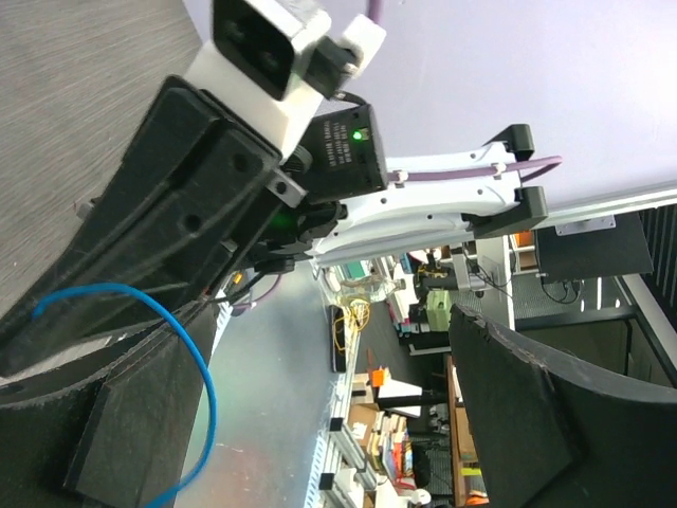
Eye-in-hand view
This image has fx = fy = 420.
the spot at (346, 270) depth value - 109.1 centimetres
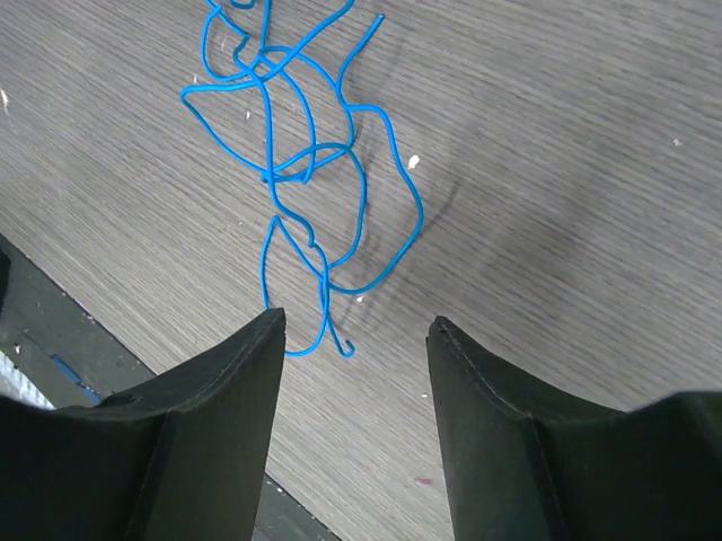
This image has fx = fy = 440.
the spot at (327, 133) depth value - 17.8 centimetres
